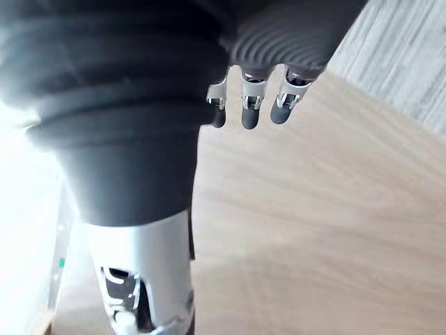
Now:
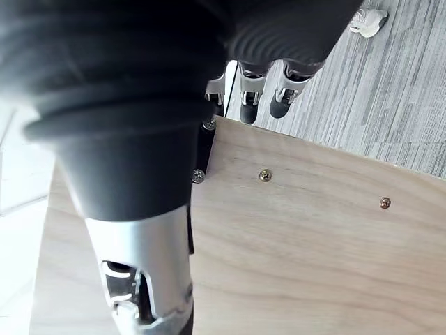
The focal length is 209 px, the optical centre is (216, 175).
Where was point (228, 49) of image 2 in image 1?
on the gripper
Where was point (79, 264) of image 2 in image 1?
hidden
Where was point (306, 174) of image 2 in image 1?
hidden
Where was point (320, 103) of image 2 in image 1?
hidden
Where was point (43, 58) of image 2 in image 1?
on the gripper
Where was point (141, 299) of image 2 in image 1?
on the gripper
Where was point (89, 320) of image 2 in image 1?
hidden
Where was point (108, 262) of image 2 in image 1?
on the gripper
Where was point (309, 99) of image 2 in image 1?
hidden
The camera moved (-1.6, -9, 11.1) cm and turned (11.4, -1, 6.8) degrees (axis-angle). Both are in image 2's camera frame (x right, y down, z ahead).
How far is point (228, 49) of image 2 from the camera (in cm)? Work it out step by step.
Match in image 1: it moves with the camera, so can't triangulate
Depth: about 6.3 cm
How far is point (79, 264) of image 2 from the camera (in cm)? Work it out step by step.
Match in image 1: hidden, so can't triangulate
Depth: about 13.7 cm
